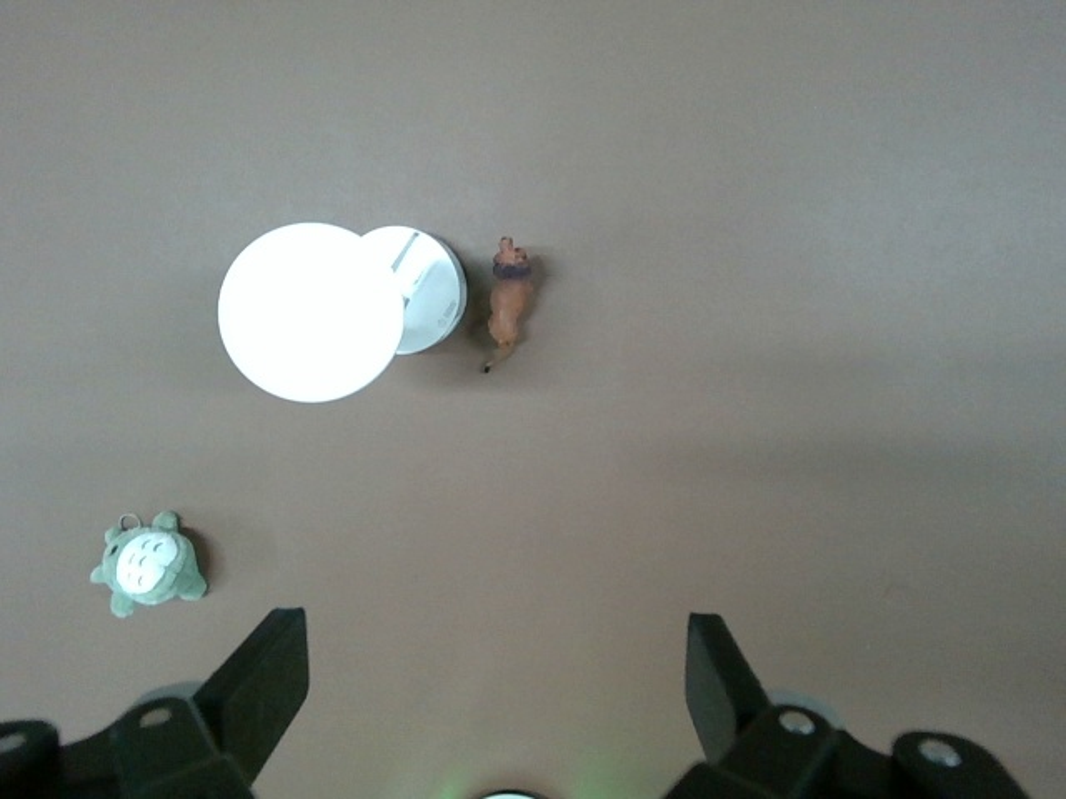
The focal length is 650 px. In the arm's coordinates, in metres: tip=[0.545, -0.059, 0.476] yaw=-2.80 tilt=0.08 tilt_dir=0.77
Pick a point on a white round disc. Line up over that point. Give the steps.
White round disc: at (308, 308)
Spot straight below the gripper: (564, 409)
Gap right in the image ≈ -0.156 m
Gap up in the image ≈ 0.097 m
Image right, in the arm's axes = (cos(yaw), sin(yaw)) = (cos(-2.80), sin(-2.80)) = (-0.942, -0.335)
Image up, in the arm's axes = (-sin(yaw), cos(yaw)) = (0.335, -0.942)
Move = gap right * image right + gap up * image up = -0.156 * (-0.942, -0.335) + 0.097 * (0.335, -0.942) = (0.179, -0.039) m
Target = tip + move = (0.545, -0.059) + (0.179, -0.039) = (0.724, -0.098) m
Distance to move = sqrt(0.179^2 + (-0.039)^2) = 0.183 m
Lined up already (within 0.02 m)? 0.183 >= 0.02, so no
